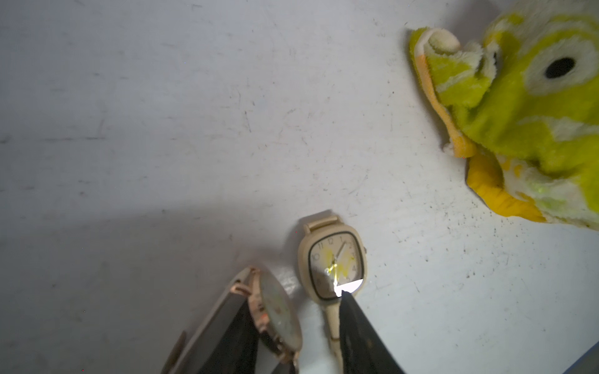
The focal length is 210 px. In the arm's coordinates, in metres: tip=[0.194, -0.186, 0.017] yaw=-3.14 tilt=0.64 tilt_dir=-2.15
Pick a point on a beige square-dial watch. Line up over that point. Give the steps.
Beige square-dial watch: at (334, 266)
Going straight down, the gripper lands at: (292, 293)
Gap right in the picture ≈ 0.018 m
Gap up in the picture ≈ 0.013 m
Picture right, in the arm's axes = (cos(yaw), sin(yaw)) = (cos(-3.14), sin(-3.14)) = (-1.000, -0.002)
Picture up, in the arm's axes = (-sin(yaw), cos(yaw)) = (0.002, -1.000)
Move = gap right × picture right + gap up × picture up = 0.018 × (-1.000, -0.002) + 0.013 × (0.002, -1.000) = (-0.018, -0.013) m
Target = tip + move = (0.194, -0.186) + (-0.018, -0.013) = (0.176, -0.199) m
Length of the move = √((-0.018)² + (-0.013)²) = 0.022 m
Lined up already (within 0.02 m)? 0.022 ≥ 0.02, so no
